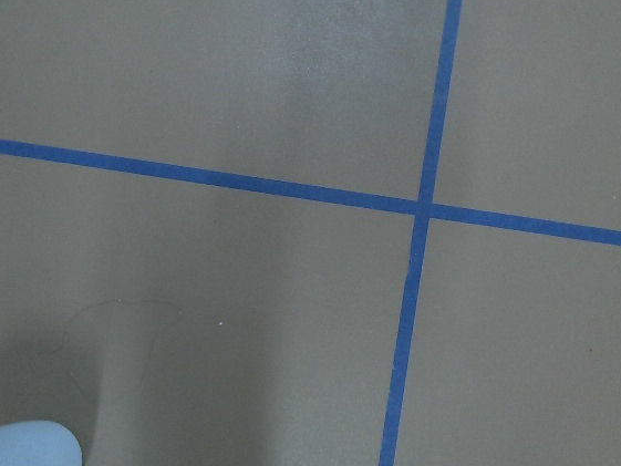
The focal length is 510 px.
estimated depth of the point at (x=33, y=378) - 14 in
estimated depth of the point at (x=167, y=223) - 14 in
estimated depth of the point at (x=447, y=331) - 14 in
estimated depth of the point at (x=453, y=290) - 14 in
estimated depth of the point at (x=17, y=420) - 14 in
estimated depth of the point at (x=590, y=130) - 14 in
